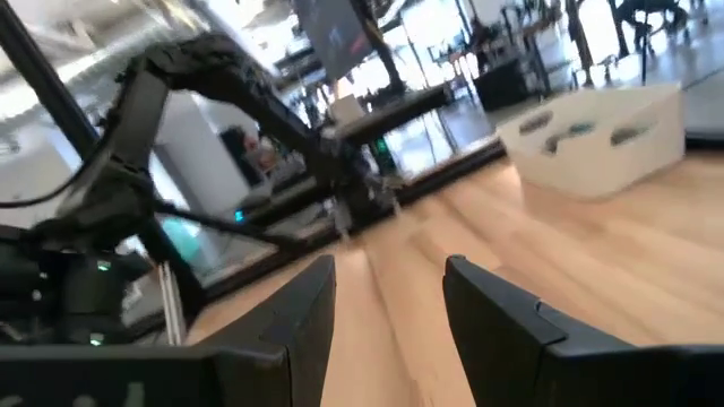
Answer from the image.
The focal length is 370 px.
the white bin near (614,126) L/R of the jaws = right
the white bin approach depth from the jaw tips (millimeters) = 288
